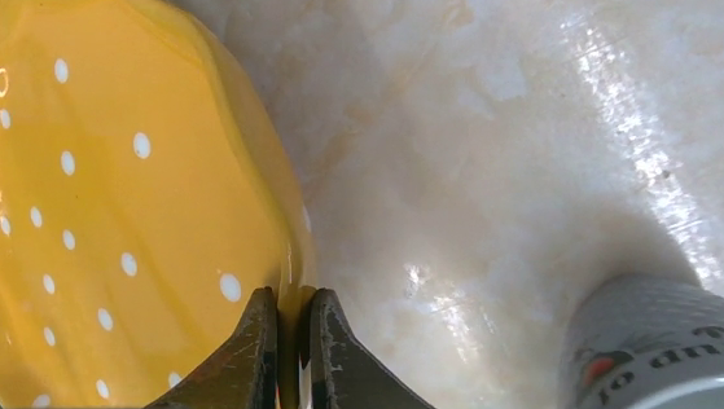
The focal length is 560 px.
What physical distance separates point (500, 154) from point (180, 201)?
0.108 m

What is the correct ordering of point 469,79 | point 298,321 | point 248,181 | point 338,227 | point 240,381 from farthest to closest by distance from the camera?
point 338,227
point 469,79
point 248,181
point 298,321
point 240,381

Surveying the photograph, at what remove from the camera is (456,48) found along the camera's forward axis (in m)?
0.193

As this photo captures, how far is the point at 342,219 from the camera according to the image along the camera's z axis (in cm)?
21.4

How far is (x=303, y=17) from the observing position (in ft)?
0.658

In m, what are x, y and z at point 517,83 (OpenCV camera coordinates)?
(0.051, -0.040, 0.192)

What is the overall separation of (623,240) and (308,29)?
0.131 meters

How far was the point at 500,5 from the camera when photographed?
18.8 cm

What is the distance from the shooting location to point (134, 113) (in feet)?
0.545

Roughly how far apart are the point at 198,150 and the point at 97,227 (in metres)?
0.055

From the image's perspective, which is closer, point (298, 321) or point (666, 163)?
point (298, 321)

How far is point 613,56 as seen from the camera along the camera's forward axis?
0.607ft

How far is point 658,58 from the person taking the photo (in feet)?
0.600

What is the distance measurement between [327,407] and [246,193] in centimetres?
8.4

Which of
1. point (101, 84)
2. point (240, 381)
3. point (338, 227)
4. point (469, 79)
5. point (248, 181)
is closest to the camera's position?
point (240, 381)

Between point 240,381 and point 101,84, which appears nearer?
point 240,381

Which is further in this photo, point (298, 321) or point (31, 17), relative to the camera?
point (31, 17)

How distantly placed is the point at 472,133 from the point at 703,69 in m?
0.071

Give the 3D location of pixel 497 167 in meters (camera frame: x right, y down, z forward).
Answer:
(0.046, -0.013, 0.199)

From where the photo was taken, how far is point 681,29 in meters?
0.180

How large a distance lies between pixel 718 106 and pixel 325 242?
13.6cm

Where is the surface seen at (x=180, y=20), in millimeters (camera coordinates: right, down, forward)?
(-50, -51, 152)

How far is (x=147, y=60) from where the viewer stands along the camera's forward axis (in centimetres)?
16.1
